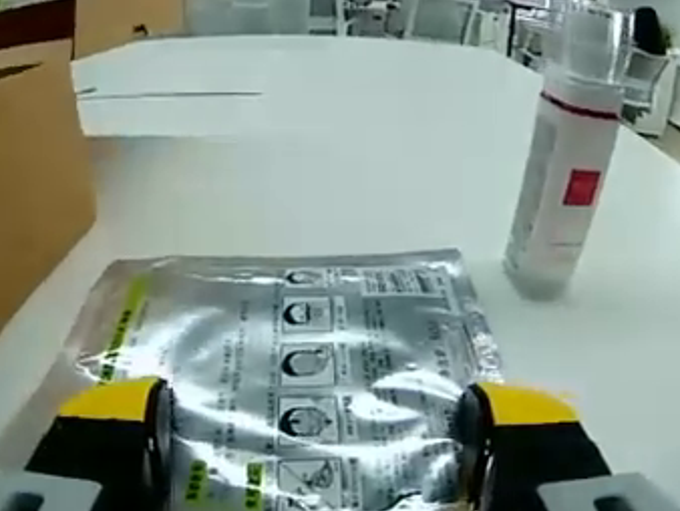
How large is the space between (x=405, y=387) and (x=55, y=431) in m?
0.097

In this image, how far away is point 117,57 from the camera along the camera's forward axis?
686 mm

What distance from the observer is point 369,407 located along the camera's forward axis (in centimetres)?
12.0

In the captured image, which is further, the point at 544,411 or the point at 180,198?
the point at 180,198

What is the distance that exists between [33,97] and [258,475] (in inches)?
6.57

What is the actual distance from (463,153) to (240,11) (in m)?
0.932

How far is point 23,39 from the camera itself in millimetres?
272

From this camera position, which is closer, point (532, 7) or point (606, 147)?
point (606, 147)

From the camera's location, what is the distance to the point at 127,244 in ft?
0.631

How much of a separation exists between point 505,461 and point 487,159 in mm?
264

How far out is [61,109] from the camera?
155 millimetres

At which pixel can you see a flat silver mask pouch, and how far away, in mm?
(300,381), 127 mm

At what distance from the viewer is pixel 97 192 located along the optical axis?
0.234m

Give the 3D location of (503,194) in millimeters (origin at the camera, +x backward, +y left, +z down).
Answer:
(-254, -105, -36)

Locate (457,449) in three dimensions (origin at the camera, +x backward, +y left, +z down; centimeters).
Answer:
(-10.9, -3.4, 5.6)

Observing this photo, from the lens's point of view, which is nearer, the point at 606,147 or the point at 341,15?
the point at 606,147

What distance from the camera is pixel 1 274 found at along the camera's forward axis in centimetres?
13.0

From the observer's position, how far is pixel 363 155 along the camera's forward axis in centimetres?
29.5

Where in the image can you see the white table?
[292,139]
